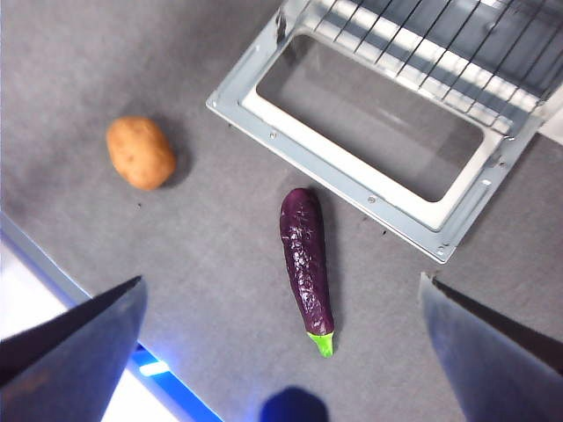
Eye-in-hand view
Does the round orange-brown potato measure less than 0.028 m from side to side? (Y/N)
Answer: N
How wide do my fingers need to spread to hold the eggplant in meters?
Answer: Approximately 0.037 m.
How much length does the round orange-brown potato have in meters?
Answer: I make the round orange-brown potato about 0.087 m.
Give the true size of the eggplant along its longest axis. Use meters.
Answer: Approximately 0.155 m.
